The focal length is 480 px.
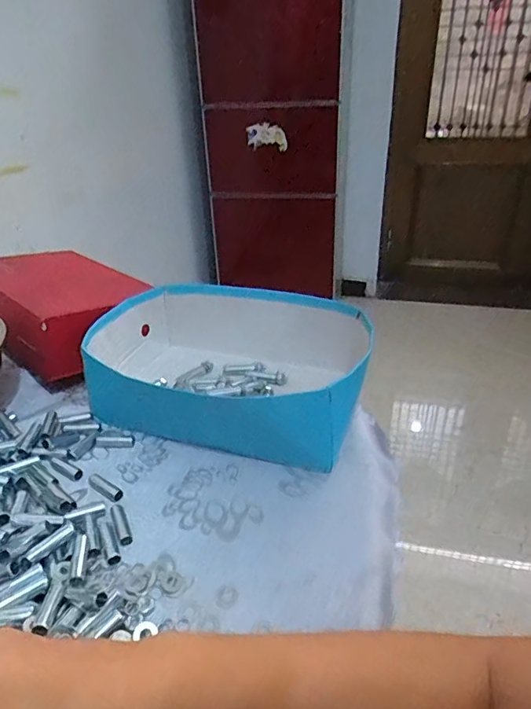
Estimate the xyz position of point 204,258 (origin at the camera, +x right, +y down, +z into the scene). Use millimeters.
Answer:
(-276, -433, 2181)

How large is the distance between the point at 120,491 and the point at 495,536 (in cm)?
125.7

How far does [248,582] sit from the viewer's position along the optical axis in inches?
14.71

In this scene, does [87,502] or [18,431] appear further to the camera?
[18,431]

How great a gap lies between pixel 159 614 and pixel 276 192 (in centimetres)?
194.0

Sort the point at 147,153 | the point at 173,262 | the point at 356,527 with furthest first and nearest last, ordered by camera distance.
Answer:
the point at 173,262
the point at 147,153
the point at 356,527

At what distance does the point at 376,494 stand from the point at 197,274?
1871mm

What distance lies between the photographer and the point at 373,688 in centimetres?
26.2

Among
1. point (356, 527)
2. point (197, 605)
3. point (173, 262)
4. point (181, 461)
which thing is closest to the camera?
point (197, 605)

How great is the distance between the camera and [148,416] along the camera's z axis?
0.52 metres

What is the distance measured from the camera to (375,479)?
1.557 ft

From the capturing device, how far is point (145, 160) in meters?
1.79

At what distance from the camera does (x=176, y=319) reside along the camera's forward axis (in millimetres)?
673

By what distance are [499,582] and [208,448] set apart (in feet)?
3.59

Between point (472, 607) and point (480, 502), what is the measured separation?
1.104ft

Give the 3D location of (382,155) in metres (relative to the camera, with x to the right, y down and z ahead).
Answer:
(0.581, -0.992, 2.395)

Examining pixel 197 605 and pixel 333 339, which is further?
pixel 333 339

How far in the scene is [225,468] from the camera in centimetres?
48.5

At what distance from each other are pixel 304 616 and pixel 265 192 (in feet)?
6.28

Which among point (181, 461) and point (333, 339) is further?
point (333, 339)

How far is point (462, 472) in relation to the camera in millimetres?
1597

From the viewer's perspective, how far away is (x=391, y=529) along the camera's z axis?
428mm

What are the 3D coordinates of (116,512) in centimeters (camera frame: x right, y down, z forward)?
(-13.4, 14.3, 43.3)
